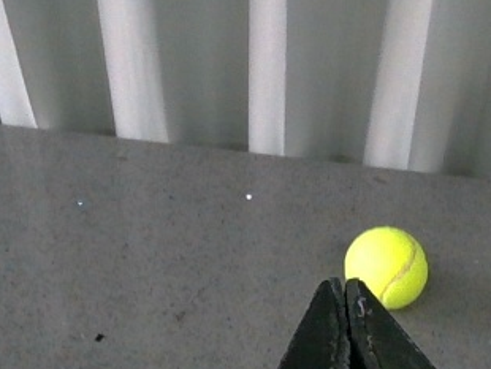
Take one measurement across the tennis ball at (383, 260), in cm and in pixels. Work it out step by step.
Real size ≈ 6.5 cm
Edges: (356, 239), (422, 289)
Apparent size = √((422 - 356)² + (289 - 239)²) = 83 px
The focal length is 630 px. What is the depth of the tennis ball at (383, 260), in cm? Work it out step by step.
Depth = focal length × real size / apparent size = 630 × 6.5 / 83 = 49.3 cm
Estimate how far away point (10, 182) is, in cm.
65.8
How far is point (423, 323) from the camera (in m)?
0.517
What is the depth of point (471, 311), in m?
0.532
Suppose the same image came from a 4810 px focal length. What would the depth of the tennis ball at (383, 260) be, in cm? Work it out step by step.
Depth = focal length × real size / apparent size = 4810 × 6.5 / 83 = 376.7 cm
